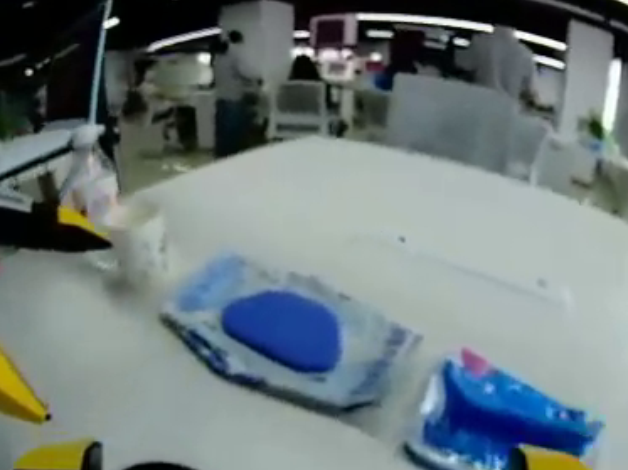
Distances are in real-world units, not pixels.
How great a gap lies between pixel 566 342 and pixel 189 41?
591.7 cm

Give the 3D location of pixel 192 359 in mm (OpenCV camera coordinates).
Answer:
(-99, 100, 266)

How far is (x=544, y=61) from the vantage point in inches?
162.14

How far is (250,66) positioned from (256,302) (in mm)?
3705

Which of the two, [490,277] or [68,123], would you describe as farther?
[68,123]

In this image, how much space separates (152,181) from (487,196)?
10.451 ft

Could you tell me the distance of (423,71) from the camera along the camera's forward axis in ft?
9.676

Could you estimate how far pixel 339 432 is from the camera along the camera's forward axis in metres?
0.211

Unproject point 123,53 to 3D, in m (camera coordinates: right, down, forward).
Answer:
(-2.818, -2.930, 4.419)

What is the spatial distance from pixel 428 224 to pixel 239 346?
0.356 metres

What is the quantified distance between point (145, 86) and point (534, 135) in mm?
4152

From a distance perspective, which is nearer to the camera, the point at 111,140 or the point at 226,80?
the point at 111,140

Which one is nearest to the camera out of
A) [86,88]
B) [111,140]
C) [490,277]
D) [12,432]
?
[12,432]

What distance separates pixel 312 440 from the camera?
20.4 centimetres

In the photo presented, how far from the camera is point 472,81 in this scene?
7.237 feet

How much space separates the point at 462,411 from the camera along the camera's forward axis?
20.1 centimetres

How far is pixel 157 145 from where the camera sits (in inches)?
162.72

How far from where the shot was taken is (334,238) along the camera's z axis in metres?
0.468

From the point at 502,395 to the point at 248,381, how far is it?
188 mm

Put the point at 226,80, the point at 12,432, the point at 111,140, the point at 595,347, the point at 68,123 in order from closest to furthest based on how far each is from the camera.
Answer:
the point at 12,432, the point at 595,347, the point at 68,123, the point at 111,140, the point at 226,80

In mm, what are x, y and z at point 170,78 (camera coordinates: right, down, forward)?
(-1979, -2315, 4483)

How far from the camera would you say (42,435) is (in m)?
0.176

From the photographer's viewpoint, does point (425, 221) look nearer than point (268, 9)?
Yes
